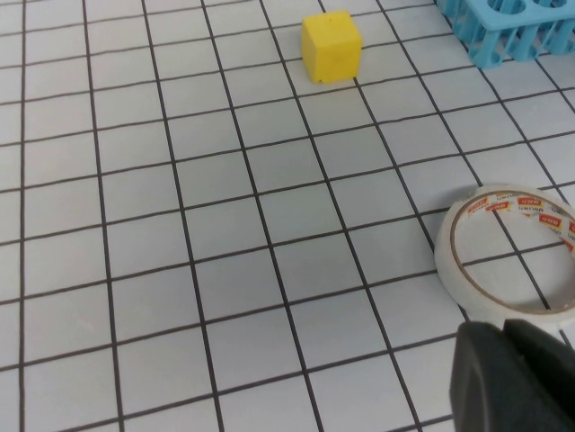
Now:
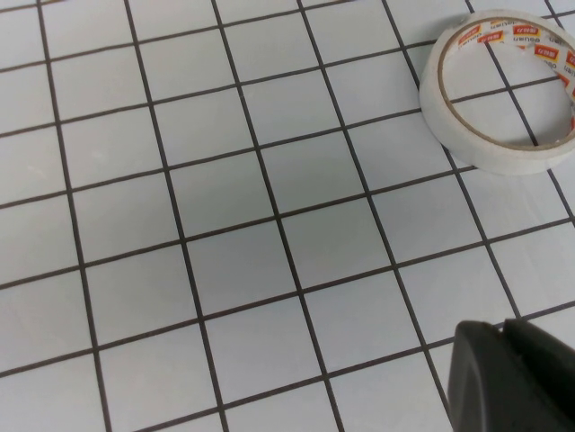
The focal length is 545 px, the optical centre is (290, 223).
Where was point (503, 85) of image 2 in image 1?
[512, 250]
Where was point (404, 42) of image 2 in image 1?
[419, 210]
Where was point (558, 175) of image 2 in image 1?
[569, 336]
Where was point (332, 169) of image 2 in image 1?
[356, 326]
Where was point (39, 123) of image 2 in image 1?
[93, 280]
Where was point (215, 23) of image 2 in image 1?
[251, 192]
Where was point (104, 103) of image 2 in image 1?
[151, 262]
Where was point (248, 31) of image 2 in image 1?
[280, 198]
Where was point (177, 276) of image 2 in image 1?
out of view
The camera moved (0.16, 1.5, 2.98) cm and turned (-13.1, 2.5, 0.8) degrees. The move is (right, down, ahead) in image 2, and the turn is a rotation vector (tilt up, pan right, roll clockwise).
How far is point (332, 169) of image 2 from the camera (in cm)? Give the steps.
Match in image 1: (356, 326)
Lens distortion: small
With the camera's turn undone = (356, 326) rotated by (13.1, -2.5, -0.8) degrees = (332, 199)
Shift in y = 199 - 169 = 30 px
Pixels from centre = 199 - 223 = -24 px
Depth = (focal length × move down - pixels from centre × move ahead) / shift = (545 × 1.5 - (-24) × 2.98) / 30 = (817.5 - (-71.52)) / 30 = 889.02 / 30 = 29.6 cm
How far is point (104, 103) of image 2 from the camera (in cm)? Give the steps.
Match in image 1: (151, 262)
Lens distortion: small
With the camera's turn undone = (151, 262) rotated by (13.1, -2.5, -0.8) degrees = (124, 138)
Shift in y = 138 - 103 = 35 px
Pixels from centre = 138 - 223 = -85 px
Depth = (focal length × move down - pixels from centre × move ahead) / shift = (545 × 1.5 - (-85) × 2.98) / 35 = (817.5 - (-253.3)) / 35 = 1070.8 / 35 = 30.6 cm
